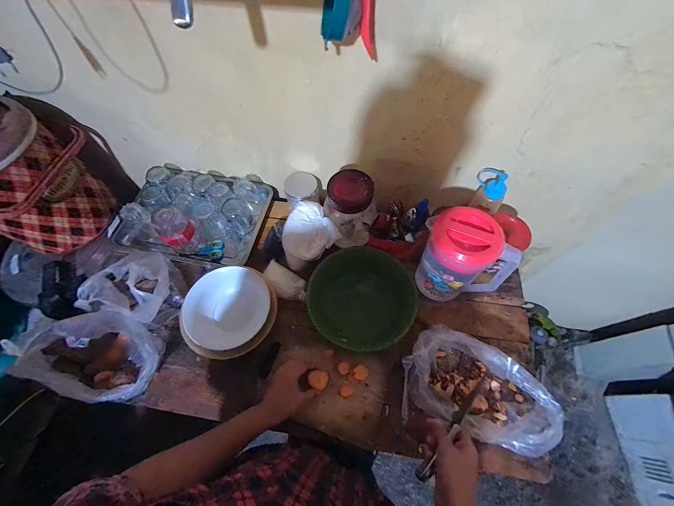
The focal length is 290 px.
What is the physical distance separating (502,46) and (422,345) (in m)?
0.55

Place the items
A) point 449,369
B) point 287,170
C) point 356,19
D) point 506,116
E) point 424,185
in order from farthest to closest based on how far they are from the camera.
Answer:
point 287,170 → point 424,185 → point 449,369 → point 506,116 → point 356,19

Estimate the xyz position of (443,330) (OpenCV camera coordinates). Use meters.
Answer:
(0.229, 0.167, 0.624)

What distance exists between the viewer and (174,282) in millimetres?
710

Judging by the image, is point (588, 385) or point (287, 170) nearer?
point (287, 170)

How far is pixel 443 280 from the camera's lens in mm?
593

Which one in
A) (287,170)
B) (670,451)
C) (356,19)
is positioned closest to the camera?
(356,19)

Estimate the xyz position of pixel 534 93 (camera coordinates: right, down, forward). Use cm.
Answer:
(34.8, -28.1, 51.0)

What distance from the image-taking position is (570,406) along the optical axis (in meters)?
1.34

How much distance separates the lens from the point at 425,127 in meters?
0.60

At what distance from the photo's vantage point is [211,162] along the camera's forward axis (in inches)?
32.78

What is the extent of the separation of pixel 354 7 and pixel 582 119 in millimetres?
457

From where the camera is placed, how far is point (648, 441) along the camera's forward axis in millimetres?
1140

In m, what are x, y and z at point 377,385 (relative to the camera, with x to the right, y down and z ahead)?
(0.084, 0.276, 0.605)

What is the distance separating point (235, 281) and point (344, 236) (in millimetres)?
303

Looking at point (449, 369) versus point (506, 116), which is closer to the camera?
point (506, 116)

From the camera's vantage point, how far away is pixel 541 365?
1132 millimetres

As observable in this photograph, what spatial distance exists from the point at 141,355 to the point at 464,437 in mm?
603

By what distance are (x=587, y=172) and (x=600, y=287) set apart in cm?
109.6

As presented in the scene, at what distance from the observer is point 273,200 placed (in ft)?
2.83

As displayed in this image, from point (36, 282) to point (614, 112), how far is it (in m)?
1.45

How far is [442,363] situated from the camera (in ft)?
2.10

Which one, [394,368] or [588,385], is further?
[588,385]
